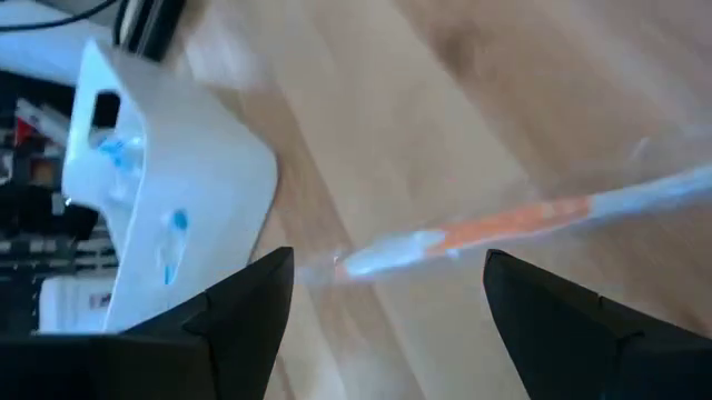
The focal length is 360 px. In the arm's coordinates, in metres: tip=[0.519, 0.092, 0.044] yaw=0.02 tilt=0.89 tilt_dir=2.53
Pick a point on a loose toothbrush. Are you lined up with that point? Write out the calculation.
Loose toothbrush: at (502, 227)
Where the gripper would land if lowered straight down: (470, 258)
Error right in the picture ≈ 0.013 m
Error up in the picture ≈ 0.012 m
Picture right, in the arm's axes = (cos(yaw), sin(yaw)) = (cos(0.02), sin(0.02)) = (1.000, 0.020)
Picture up, in the arm's axes = (-sin(yaw), cos(yaw)) = (-0.020, 1.000)
Move = error right × picture right + error up × picture up = 0.013 × (1.000, 0.020) + 0.012 × (-0.020, 1.000) = (0.013, 0.012) m
Goal = tip + move = (0.519, 0.092) + (0.013, 0.012) = (0.532, 0.104) m
Length of the move = √(0.013² + 0.012²) = 0.018 m
Lined up (within 0.02 m)? 0.018 < 0.02, so yes
